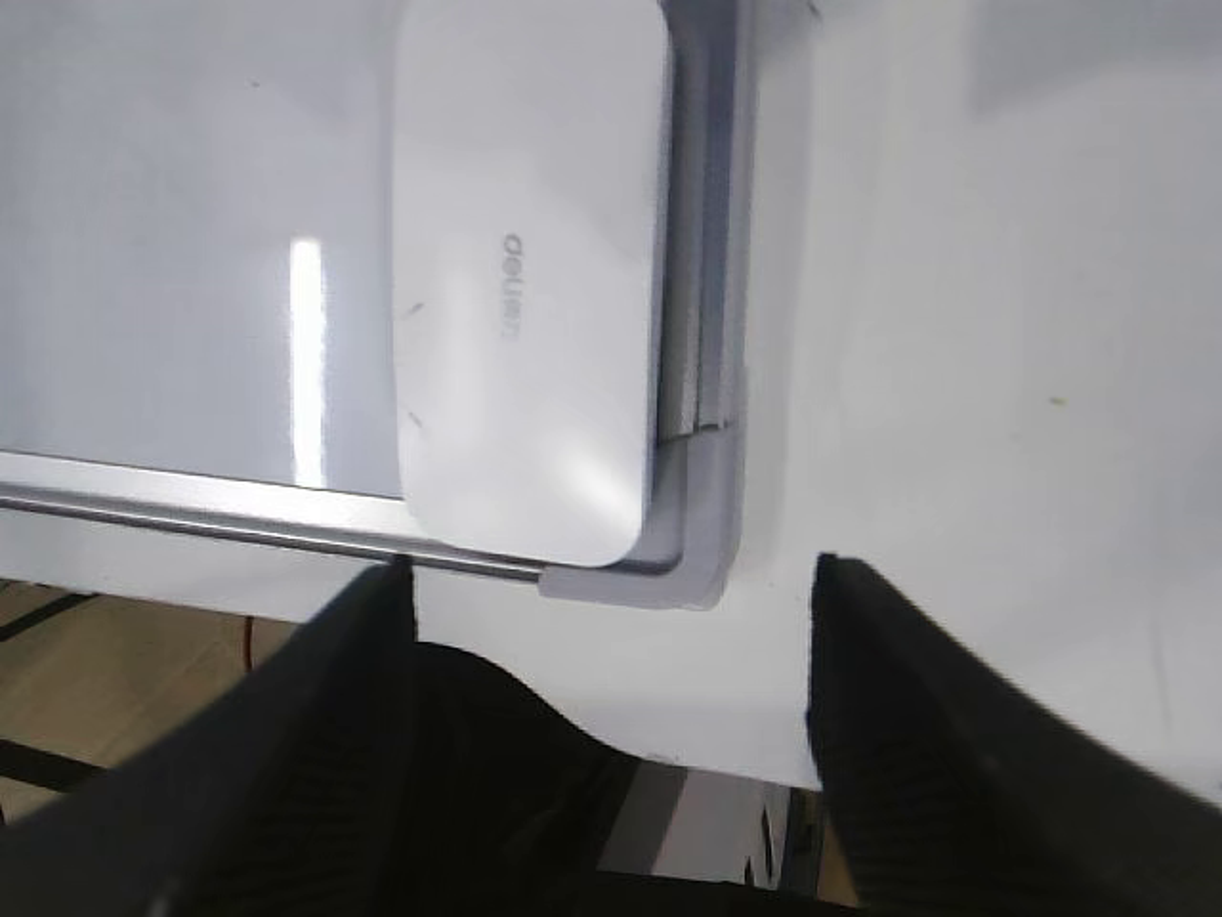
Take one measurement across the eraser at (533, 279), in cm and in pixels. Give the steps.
Real span ≈ 6.3 cm
Edges: (392, 274), (661, 285)
Span in pixels = √((661 − 392)² + (285 − 274)²) = 269 px
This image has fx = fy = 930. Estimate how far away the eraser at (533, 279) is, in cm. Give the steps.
Distance from the camera = focal length × real span ÷ span in pixels = 930 × 6.3 ÷ 269 = 21.8 cm
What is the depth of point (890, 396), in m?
0.23
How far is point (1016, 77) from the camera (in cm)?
21.4
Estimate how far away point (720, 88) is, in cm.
21.8
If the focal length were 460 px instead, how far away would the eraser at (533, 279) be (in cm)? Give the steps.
Distance from the camera = focal length × real span ÷ span in pixels = 460 × 6.3 ÷ 269 = 10.8 cm
